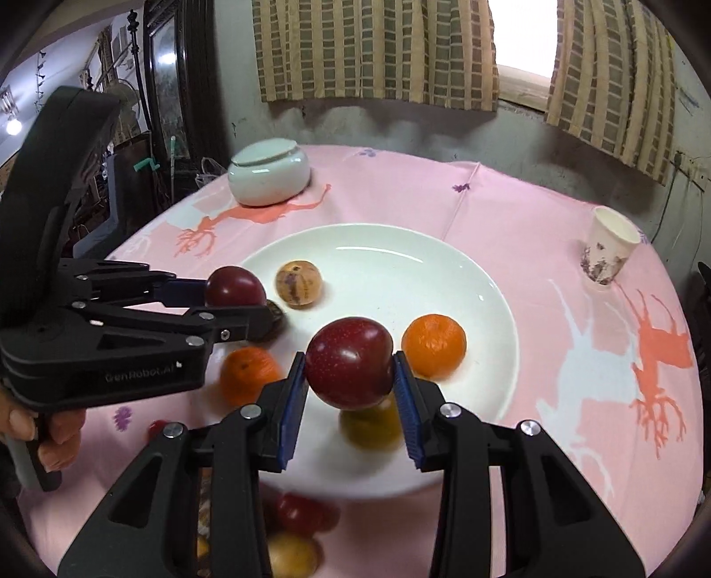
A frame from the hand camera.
Query: Is the spot at pixel <527, 408> or is the spot at pixel <173, 171> the farther one from the camera? Reply in plain English.
Result: The spot at pixel <173, 171> lies farther out.
Query: For this image, determine the depth of the spot at pixel <217, 96>. Reply in plain English.
Result: 1024 millimetres from the camera.
Query: Camera-to-spot at pixel <270, 145> range? Reply in plain English.
Result: About 377 millimetres from the camera.
Query: Say the depth of the spot at pixel <194, 303>. Reply in plain English.
Result: Close to 151 millimetres.
Query: What depth would a depth sensor at the camera report for the spot at pixel <481, 190>? Reply in plain English.
Result: Its depth is about 378 millimetres.
Query: what is distance between the spot at pixel <270, 145> and the spot at pixel <217, 96>
Reply in plain English.
Result: About 1156 millimetres, straight-line.
Query: From this vantage point, how far off is the spot at pixel <151, 355>? Reply in plain English.
Result: Depth: 67 millimetres.
